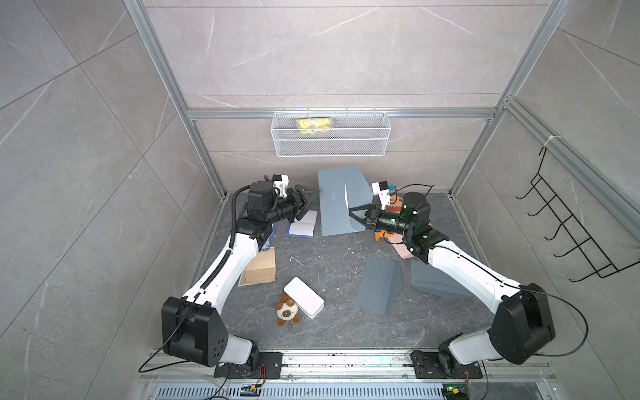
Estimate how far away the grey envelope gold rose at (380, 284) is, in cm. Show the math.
True size ≈ 20.8 cm
Edge pixels: (372, 309), (387, 259)
Apparent size = √((387 - 372)² + (309 - 259)²) = 52 px
Focal length ≈ 240 px
Distance from the camera = focal length · true size / apparent size = 240 · 20.8 / 52 = 96.0 cm
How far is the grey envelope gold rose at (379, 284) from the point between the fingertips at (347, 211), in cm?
35.5
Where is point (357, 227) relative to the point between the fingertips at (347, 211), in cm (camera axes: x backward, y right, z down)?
2.6, 2.7, 4.6
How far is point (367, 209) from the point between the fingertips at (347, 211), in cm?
6.7
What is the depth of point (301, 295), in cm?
85.1
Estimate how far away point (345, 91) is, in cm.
88.8
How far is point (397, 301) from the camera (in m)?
0.878
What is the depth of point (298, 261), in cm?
98.9
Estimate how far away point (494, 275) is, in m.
0.485
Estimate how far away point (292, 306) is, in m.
0.834
